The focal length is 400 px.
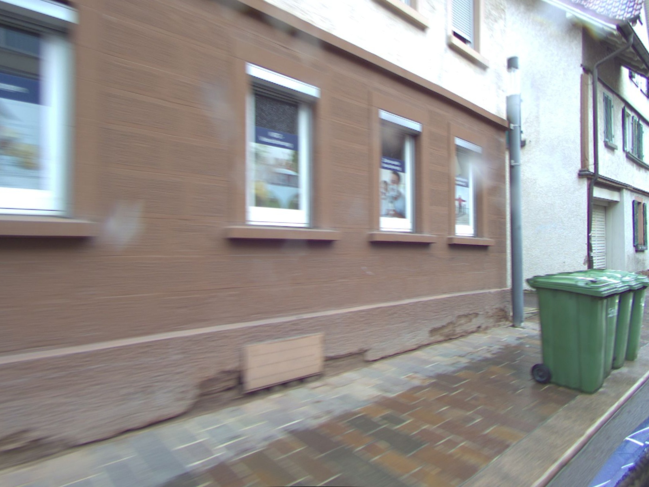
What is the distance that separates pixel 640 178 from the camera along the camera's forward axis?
14.2 metres

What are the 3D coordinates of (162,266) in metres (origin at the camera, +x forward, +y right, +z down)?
(3.13, -1.27, 0.17)

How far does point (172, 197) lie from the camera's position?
125 inches

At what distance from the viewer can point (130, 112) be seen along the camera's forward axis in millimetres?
2966

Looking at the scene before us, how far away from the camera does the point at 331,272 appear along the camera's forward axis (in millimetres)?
4326

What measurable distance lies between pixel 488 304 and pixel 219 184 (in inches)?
199

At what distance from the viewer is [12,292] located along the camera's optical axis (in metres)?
2.50

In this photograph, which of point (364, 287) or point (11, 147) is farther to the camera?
point (364, 287)

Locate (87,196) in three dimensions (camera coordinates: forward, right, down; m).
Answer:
(2.78, -1.66, -0.32)

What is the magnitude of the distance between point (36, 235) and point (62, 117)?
0.84 metres

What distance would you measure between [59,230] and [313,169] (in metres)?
2.46

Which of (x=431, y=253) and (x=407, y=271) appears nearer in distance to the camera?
(x=407, y=271)

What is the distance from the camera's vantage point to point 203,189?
337 cm

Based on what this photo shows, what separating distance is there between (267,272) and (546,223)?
32.3 feet

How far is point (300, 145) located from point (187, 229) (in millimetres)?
1634

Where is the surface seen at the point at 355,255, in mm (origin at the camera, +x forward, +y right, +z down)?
(4605, 347, 132)

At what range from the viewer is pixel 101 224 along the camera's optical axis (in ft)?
9.40

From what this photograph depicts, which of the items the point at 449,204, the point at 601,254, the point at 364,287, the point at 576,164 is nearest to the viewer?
the point at 364,287

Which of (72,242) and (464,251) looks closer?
(72,242)

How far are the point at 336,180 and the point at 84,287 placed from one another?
262 centimetres

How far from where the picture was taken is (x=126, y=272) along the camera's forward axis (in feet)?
9.69

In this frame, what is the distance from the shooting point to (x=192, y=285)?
3268mm

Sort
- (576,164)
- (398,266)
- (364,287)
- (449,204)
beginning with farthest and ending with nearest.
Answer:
(576,164), (449,204), (398,266), (364,287)
